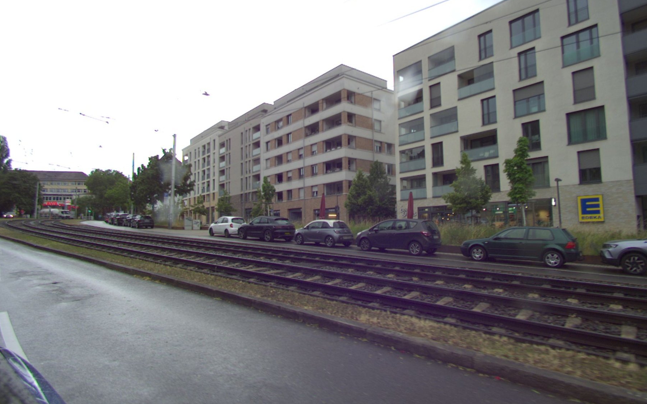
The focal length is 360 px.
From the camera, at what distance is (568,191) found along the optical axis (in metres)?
26.3

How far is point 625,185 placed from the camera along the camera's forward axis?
23886 millimetres

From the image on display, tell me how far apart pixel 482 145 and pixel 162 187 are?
3596 cm

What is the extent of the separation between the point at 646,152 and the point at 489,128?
10311 millimetres

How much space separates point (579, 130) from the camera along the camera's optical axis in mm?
26182

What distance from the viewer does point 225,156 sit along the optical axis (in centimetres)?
7342

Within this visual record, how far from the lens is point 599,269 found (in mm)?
14004

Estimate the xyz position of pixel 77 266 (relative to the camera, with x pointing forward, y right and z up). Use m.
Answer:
(9.61, -6.65, -1.69)

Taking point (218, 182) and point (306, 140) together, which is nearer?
point (306, 140)

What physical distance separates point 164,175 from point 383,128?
29.2 metres

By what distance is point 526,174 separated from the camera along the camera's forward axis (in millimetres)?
17001

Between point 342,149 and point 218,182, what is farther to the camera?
point 218,182

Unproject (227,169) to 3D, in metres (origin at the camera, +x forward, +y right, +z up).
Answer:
(72.27, -19.36, 6.45)

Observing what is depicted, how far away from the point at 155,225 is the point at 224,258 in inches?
1593

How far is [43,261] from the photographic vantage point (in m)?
10.8

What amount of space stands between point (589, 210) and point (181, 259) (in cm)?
2654

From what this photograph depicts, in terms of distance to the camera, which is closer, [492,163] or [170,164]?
[492,163]

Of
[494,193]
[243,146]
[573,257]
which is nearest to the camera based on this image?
[573,257]

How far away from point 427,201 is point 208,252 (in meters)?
25.9

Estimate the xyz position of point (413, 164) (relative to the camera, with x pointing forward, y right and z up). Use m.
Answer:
(36.91, 9.15, 3.73)

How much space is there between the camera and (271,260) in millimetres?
12597

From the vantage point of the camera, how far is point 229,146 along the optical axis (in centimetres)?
7178

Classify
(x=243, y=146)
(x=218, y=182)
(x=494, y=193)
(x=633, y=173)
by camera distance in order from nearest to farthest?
1. (x=633, y=173)
2. (x=494, y=193)
3. (x=243, y=146)
4. (x=218, y=182)
